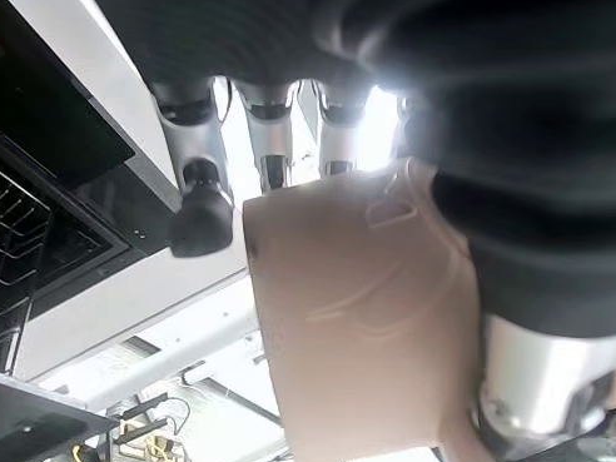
point (243,94) observed depth (centimetres):
12
point (441,322) camera range (centimetres):
9
point (25,33) range from camera (centimetres):
33
point (200,432) depth value (centimetres):
134
measured distance point (476,239) to point (20,69) (centimetres):
40
nearest pick (point (476,239), point (20,69)):
point (476,239)
viewer distance to point (571,307) (centimetres):
6
